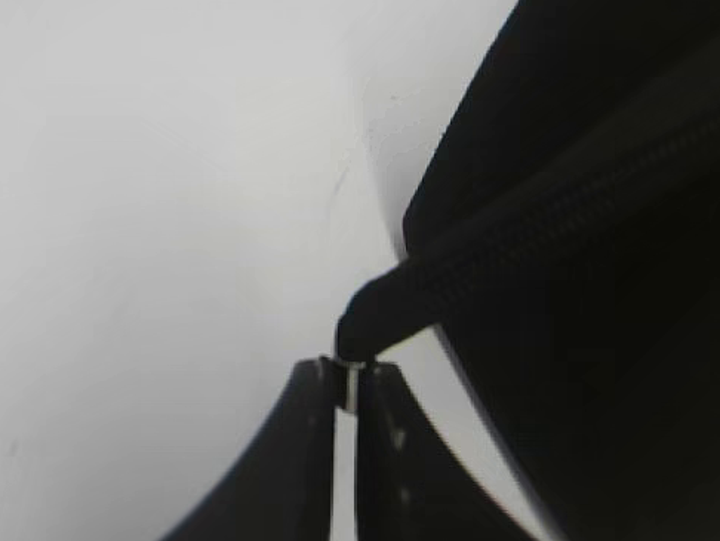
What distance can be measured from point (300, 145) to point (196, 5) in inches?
4.63

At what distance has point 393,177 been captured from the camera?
337 mm

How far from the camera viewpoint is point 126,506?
263 mm

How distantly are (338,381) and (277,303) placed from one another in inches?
7.76

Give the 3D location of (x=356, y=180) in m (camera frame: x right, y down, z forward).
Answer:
(-0.002, -0.042, 0.337)

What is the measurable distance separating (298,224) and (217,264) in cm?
4.0

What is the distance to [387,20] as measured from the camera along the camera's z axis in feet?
1.280

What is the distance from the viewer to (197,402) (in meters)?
0.282

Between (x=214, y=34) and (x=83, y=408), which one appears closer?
(x=83, y=408)

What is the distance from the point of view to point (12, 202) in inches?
12.74

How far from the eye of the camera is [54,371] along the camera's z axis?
286mm

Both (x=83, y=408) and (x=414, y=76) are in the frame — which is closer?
(x=83, y=408)

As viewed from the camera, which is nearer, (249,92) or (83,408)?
(83,408)

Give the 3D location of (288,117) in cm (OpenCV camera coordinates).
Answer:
(-3.6, -7.6, 35.5)

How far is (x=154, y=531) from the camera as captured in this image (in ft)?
0.849

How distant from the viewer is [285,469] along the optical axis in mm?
86

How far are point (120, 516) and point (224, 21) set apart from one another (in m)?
0.256

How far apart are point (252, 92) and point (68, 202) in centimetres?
10.5

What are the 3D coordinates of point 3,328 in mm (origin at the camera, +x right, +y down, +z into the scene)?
(-144, 23, 293)

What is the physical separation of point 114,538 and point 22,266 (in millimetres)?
122

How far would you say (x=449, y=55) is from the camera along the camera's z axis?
0.376 m
